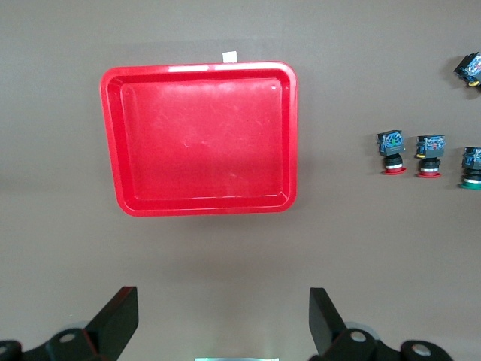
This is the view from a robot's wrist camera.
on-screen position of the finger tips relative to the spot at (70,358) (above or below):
above
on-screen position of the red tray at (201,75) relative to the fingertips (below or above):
above
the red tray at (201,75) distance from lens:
49.1 centimetres
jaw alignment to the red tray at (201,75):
left 6.1 centimetres, then up 21.6 centimetres
